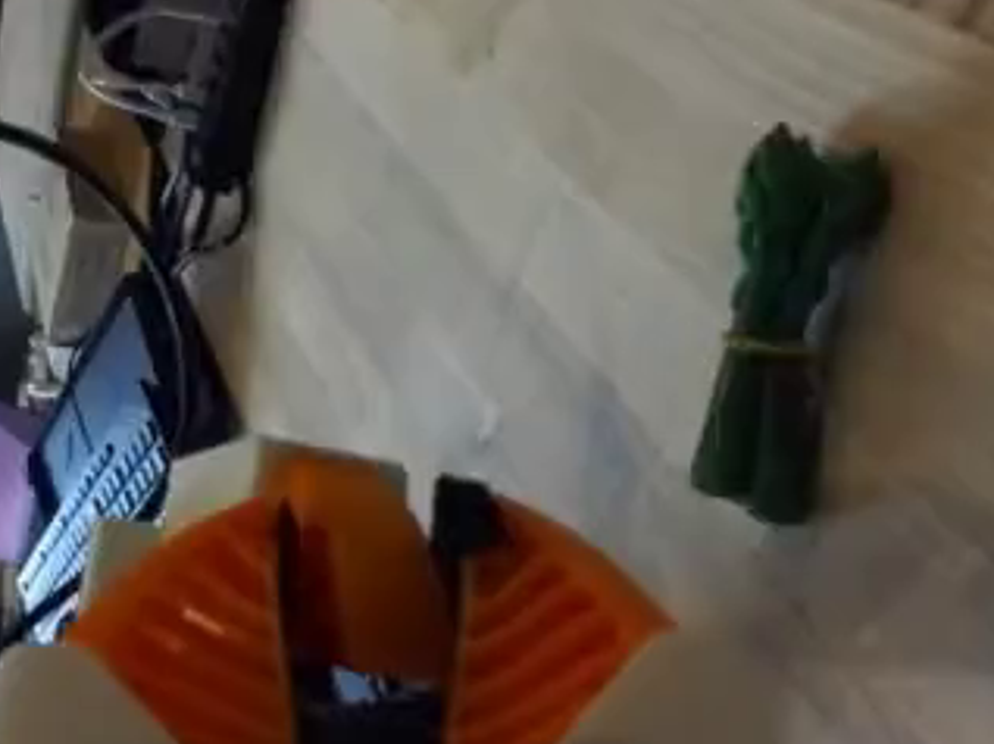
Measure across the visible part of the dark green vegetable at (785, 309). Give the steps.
Physical size ≈ 9.4 cm
Edges: (740, 503), (823, 150)
Size in the image = sqrt((823 - 740)^2 + (503 - 150)^2) = 363 px
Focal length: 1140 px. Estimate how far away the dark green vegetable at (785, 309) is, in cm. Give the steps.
Depth = focal length * physical size / size in the image = 1140 * 9.4 / 363 = 29.5 cm
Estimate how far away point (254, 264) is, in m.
0.747
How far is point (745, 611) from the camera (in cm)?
33.2
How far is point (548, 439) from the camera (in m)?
0.427
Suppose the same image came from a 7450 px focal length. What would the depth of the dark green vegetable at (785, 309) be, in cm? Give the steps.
Depth = focal length * physical size / size in the image = 7450 * 9.4 / 363 = 192.9 cm
